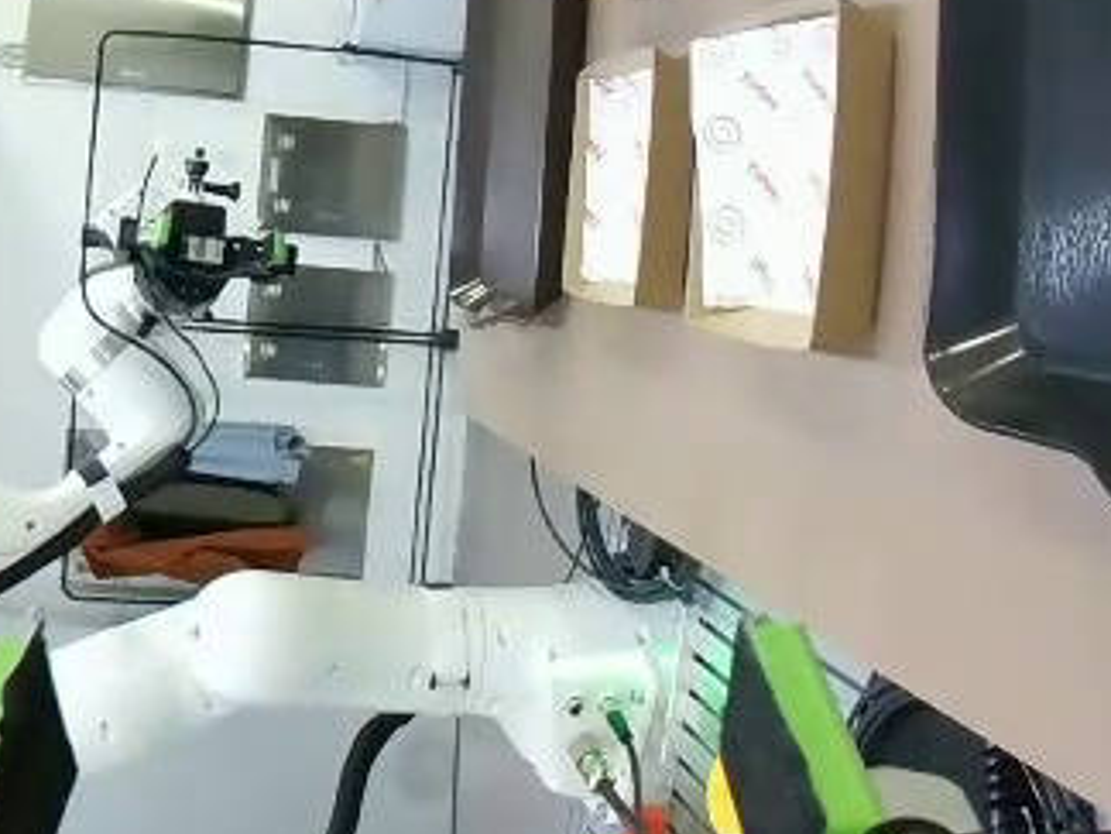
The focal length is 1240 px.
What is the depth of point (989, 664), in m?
0.370
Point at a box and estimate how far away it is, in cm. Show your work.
Location: (790, 90)
Endpoints: (783, 348), (793, 1)
Apparent size = sqrt((793 - 783)^2 + (348 - 1)^2) = 347 px
Physical size ≈ 14.7 cm
Distance = focal length * physical size / apparent size = 1240 * 14.7 / 347 = 52.5 cm
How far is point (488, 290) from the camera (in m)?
1.049
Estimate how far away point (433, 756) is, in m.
4.374
